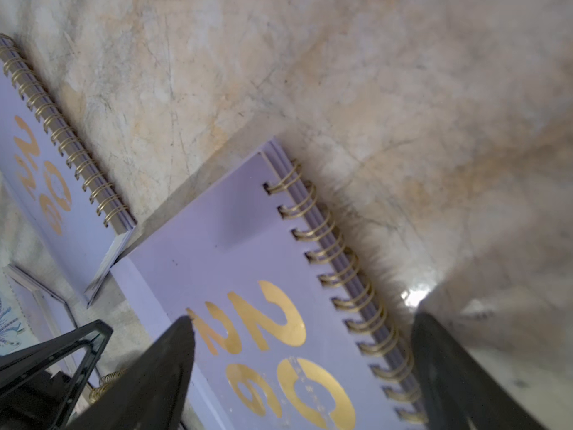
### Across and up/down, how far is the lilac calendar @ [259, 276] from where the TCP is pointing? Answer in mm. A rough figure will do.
left 18, then up 7

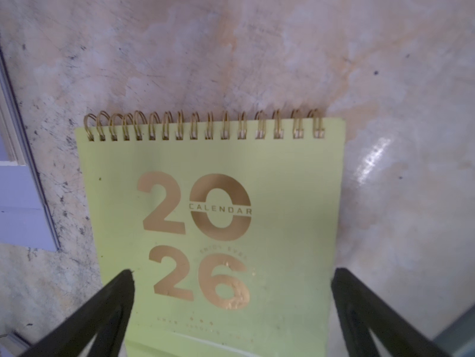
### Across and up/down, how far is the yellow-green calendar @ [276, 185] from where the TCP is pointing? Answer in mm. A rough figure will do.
right 21, then up 39

